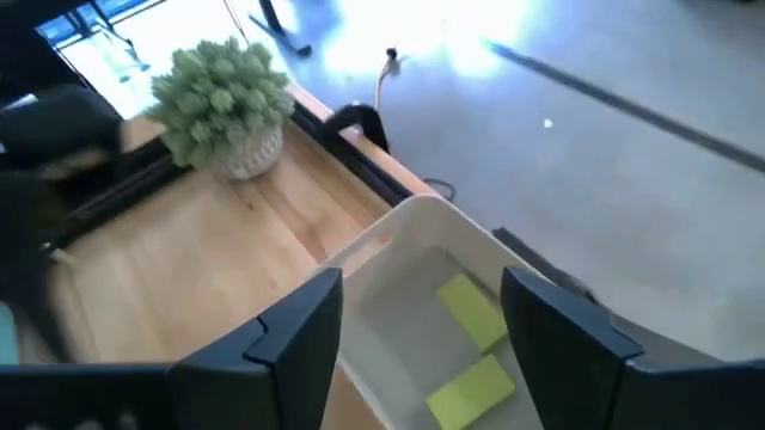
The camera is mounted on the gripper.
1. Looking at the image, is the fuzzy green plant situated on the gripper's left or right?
left
